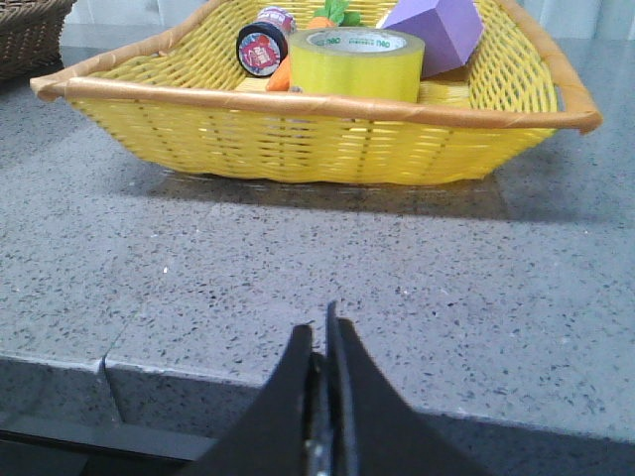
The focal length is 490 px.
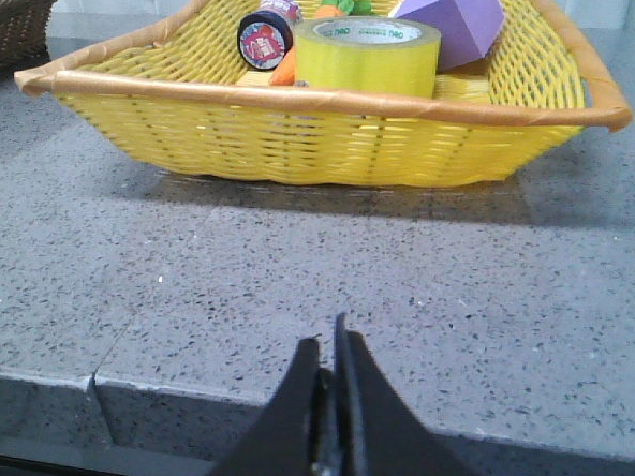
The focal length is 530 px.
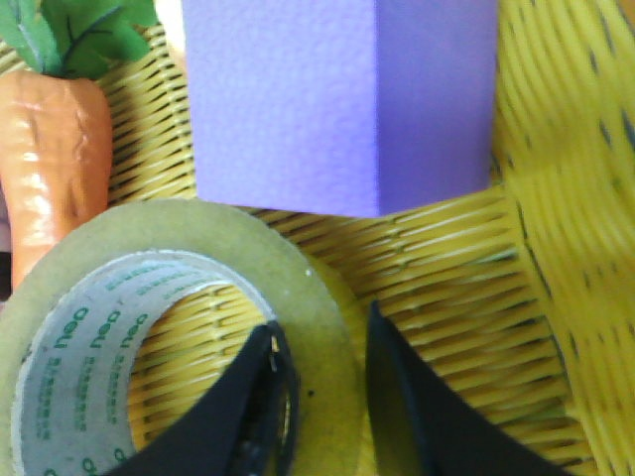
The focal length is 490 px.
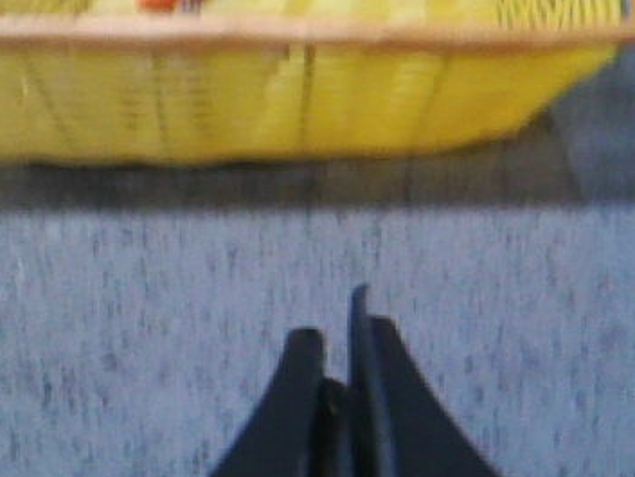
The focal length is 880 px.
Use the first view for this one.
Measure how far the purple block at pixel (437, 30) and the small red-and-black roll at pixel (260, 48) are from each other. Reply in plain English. The distance of the purple block at pixel (437, 30) from the small red-and-black roll at pixel (260, 48) is about 0.162 m.
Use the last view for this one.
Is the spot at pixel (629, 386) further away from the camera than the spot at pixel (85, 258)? No.
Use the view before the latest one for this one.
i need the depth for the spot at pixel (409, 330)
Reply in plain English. Measured from the camera, the spot at pixel (409, 330) is 0.156 m away.
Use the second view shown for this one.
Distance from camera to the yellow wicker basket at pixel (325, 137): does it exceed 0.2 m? Yes.
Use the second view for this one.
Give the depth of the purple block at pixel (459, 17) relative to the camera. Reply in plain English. The distance between the lens and the purple block at pixel (459, 17) is 0.407 m.
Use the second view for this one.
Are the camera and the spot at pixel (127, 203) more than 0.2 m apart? Yes.
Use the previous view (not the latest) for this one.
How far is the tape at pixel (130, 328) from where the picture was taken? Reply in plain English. The distance from the camera to the tape at pixel (130, 328) comes out to 0.163 m.
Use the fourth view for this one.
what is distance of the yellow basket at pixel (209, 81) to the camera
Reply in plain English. Relative to the camera, the yellow basket at pixel (209, 81) sits at a depth of 0.269 m.
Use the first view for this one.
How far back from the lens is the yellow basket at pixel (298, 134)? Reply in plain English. The estimated depth of the yellow basket at pixel (298, 134) from the camera is 0.264 m.
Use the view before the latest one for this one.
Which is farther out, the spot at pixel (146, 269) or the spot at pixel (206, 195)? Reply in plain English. Of the spot at pixel (146, 269) and the spot at pixel (206, 195), the camera is farther from the spot at pixel (146, 269).
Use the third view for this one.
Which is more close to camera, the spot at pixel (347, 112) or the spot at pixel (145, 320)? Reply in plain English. In the comparison between the spot at pixel (347, 112) and the spot at pixel (145, 320), the closer to the camera is the spot at pixel (347, 112).
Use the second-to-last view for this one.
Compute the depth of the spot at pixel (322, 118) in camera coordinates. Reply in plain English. The spot at pixel (322, 118) has a depth from the camera of 0.093 m.
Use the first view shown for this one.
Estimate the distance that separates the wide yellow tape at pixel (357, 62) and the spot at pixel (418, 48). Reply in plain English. distance from the wide yellow tape at pixel (357, 62) to the spot at pixel (418, 48) is roughly 0.056 m
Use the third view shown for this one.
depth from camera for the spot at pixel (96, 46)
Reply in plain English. The z-distance from the camera to the spot at pixel (96, 46) is 0.199 m.
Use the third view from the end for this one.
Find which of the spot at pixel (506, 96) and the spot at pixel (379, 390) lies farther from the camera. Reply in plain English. Of the spot at pixel (506, 96) and the spot at pixel (379, 390), the one sitting further away is the spot at pixel (506, 96).
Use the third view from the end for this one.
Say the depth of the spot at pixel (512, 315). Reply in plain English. The camera sees the spot at pixel (512, 315) at a depth of 0.219 m.
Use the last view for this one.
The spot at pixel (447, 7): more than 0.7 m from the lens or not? No.
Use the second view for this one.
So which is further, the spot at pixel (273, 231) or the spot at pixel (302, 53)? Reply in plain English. Given the spot at pixel (273, 231) and the spot at pixel (302, 53), the farther one from the lens is the spot at pixel (302, 53).
